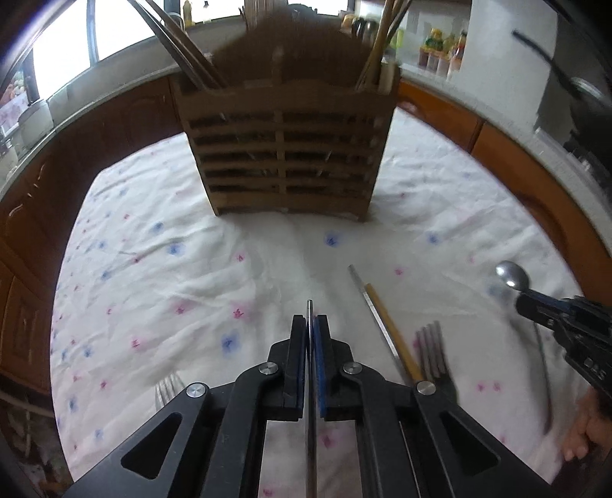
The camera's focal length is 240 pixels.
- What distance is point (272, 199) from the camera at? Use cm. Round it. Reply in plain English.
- The distance from the camera to point (272, 199) is 23 centimetres.
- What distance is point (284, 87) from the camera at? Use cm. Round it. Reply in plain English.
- The distance from the camera to point (284, 87) is 13 centimetres.
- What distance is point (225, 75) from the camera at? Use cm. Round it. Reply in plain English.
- The distance from the camera to point (225, 75) is 16 centimetres.
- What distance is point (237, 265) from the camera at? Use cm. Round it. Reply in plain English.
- The distance from the camera to point (237, 265) is 20 centimetres.
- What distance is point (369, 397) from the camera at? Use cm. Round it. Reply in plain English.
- The distance from the camera to point (369, 397) is 6 centimetres.
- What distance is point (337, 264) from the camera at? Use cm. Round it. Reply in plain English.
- The distance from the camera to point (337, 264) is 21 centimetres.
